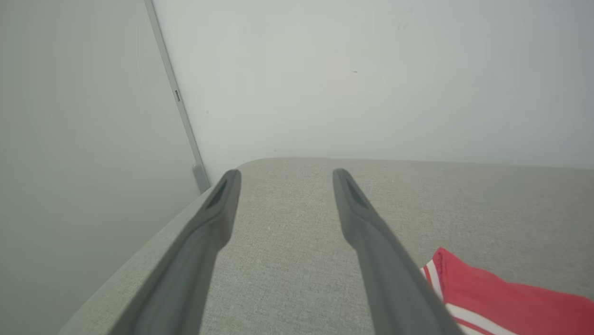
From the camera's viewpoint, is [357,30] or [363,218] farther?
[357,30]

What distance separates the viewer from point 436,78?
21.44 inches

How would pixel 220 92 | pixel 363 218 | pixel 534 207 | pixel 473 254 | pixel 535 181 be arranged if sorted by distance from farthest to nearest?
pixel 220 92, pixel 535 181, pixel 534 207, pixel 473 254, pixel 363 218

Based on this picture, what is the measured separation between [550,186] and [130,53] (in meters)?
0.993

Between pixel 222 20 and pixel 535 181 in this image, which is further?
pixel 222 20

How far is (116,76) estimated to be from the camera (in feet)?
2.059

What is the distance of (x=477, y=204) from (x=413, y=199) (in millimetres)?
81

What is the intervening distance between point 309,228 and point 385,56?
0.475 meters

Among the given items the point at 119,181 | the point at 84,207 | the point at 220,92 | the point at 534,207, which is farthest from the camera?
the point at 220,92

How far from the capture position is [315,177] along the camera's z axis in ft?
1.477

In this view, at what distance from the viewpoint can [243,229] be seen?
345 millimetres

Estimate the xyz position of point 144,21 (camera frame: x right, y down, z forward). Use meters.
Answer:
(-0.468, -0.449, 0.676)

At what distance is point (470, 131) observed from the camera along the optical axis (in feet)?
1.872

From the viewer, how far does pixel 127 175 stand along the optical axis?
0.695 metres

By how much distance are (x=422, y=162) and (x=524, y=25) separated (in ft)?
1.202

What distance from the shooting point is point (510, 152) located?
559mm

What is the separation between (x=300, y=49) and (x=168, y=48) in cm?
47.6

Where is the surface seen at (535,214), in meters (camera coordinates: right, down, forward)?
(0.302, 0.059, 0.282)

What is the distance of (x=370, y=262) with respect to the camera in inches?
2.75

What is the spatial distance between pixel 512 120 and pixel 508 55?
15.0 centimetres

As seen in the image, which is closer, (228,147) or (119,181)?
(119,181)

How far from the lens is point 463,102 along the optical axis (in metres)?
0.547

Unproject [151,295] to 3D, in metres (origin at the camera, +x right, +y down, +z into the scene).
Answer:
(-0.034, 0.030, 0.054)
